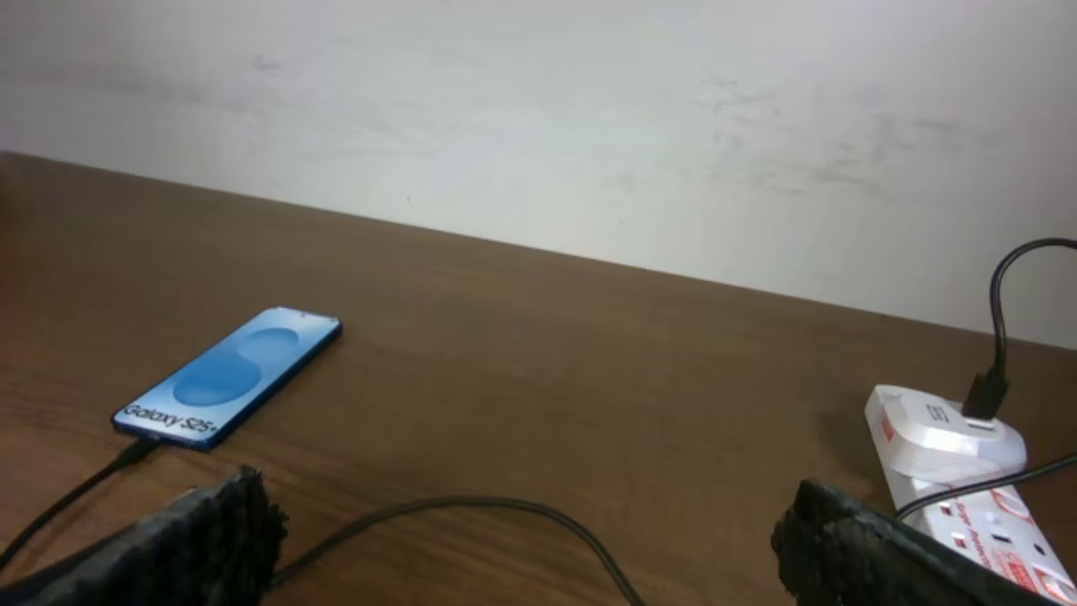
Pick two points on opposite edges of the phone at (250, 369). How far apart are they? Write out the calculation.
True span ≈ 15.6 cm
Opposite edges: (155, 435), (329, 316)
Span in pixels = √((329 − 155)² + (435 − 316)²) = 211 px
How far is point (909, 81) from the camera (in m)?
0.477
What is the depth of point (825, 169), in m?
0.528
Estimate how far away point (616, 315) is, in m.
0.526
